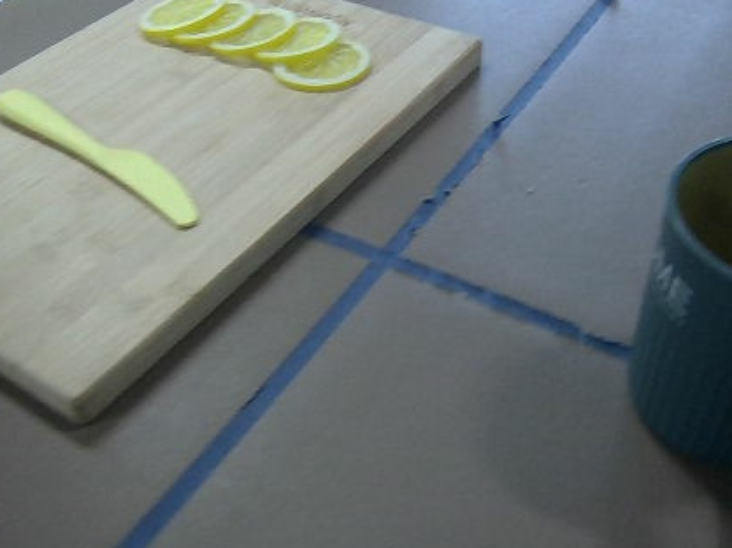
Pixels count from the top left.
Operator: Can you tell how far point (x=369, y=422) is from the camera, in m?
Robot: Approximately 0.328 meters
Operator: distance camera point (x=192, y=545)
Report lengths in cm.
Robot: Approximately 29.2 centimeters
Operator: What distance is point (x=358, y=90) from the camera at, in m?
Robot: Approximately 0.493 meters
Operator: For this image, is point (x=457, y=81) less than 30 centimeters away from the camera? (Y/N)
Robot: N
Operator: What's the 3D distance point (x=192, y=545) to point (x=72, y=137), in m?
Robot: Approximately 0.262 meters
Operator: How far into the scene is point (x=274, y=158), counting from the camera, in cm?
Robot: Approximately 44.2 centimeters
